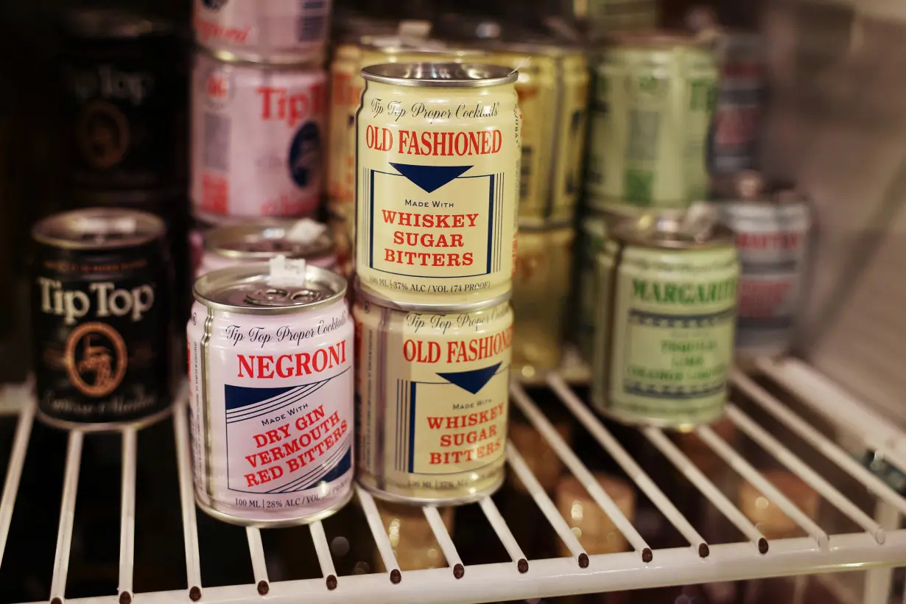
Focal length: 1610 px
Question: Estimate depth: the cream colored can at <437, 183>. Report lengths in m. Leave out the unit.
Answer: 0.509

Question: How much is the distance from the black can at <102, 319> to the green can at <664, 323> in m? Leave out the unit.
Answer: 0.202

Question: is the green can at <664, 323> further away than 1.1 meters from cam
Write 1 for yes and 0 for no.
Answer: 0

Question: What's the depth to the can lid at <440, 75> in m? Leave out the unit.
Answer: 0.528

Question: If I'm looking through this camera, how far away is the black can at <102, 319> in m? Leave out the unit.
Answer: 0.562

